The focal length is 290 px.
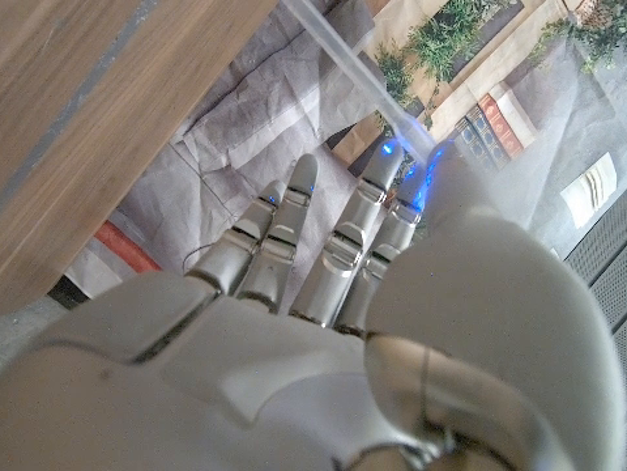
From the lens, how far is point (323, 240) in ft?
2.100

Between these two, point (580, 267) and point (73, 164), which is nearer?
point (73, 164)

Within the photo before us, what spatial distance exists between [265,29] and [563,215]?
0.751 m

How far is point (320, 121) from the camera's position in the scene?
0.631m

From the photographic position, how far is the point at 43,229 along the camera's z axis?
44.4 cm

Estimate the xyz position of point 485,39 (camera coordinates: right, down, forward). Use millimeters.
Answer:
(357, -373, 603)

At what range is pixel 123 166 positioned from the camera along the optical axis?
510 millimetres

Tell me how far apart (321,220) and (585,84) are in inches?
24.90

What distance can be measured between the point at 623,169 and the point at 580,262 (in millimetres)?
964

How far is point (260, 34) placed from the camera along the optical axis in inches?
22.88

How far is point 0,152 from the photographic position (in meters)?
0.303

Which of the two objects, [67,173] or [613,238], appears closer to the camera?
[67,173]

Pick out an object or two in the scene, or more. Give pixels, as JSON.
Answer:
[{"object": "pipette", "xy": [342, 47]}]

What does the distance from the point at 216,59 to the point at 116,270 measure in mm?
426

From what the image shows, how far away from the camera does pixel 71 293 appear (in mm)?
624

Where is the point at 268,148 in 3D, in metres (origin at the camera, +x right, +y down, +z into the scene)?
(-0.089, -0.161, 0.599)

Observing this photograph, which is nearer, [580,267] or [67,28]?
[67,28]

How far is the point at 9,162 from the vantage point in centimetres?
32.0
